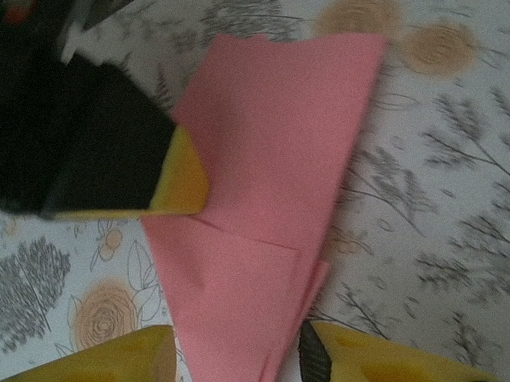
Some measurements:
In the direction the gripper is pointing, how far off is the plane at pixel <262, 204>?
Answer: 8.7 centimeters along the approach axis.
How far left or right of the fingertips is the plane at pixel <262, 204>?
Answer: Something like 1.2 centimeters right.
